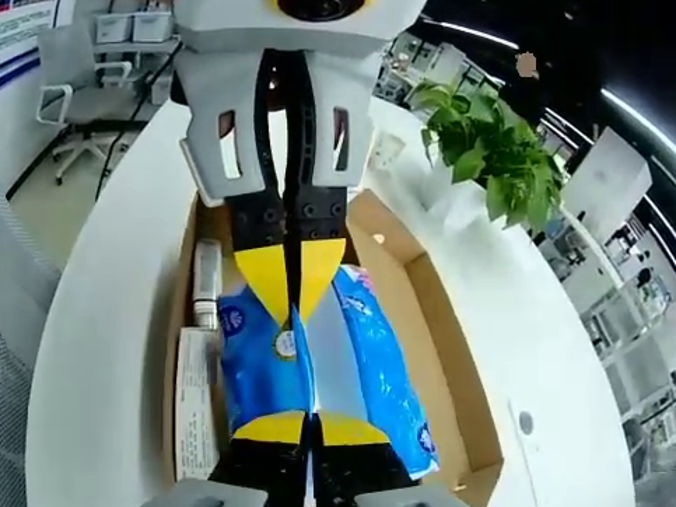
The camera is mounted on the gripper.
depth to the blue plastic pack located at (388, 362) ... 14.5 centimeters
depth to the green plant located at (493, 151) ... 47.5 centimeters
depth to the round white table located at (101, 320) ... 20.8 centimeters
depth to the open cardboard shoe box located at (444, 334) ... 34.2 centimeters
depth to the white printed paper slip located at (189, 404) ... 15.0 centimeters
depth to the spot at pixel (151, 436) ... 16.6 centimeters
